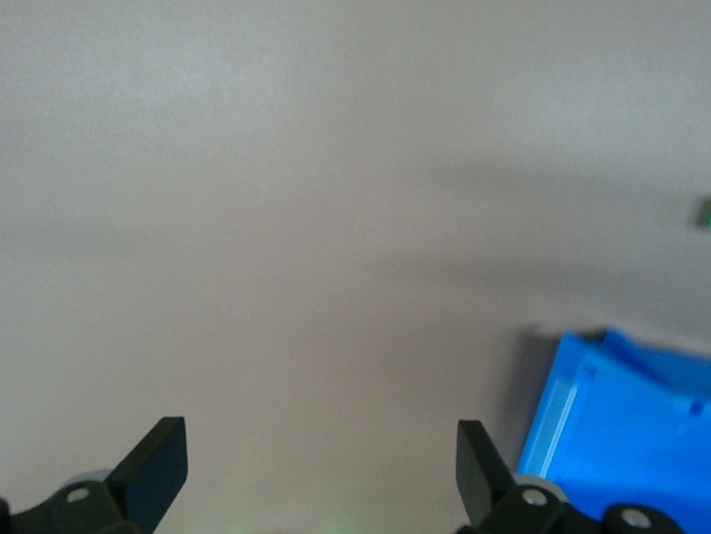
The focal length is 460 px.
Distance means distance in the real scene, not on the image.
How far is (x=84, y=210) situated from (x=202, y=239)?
135mm

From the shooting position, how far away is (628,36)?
0.454 meters

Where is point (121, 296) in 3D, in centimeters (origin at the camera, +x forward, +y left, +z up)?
(54.0, 27.8, -3.5)

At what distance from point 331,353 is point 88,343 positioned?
301mm

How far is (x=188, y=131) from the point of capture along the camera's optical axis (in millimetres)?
486

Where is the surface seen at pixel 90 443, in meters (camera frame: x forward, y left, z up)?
(0.602, 0.354, -0.236)

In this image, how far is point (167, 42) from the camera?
0.461 m

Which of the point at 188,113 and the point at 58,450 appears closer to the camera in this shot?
the point at 188,113

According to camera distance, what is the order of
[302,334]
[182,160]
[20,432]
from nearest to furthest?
1. [182,160]
2. [302,334]
3. [20,432]

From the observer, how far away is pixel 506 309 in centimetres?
53.9

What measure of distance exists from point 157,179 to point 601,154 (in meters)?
0.477

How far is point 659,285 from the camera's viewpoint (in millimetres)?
527

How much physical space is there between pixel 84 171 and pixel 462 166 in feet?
1.345

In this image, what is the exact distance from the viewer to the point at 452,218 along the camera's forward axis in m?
0.509

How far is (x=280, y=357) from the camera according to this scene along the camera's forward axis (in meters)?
0.561

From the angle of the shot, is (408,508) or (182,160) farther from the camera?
(408,508)

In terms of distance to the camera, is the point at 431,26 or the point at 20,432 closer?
the point at 431,26

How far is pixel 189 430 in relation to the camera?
59.3 cm

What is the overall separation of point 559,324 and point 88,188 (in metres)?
0.561

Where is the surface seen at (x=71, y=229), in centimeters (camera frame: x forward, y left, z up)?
(51.8, 32.3, 4.3)

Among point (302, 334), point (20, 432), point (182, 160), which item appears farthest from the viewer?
point (20, 432)

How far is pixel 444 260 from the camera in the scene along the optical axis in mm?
523
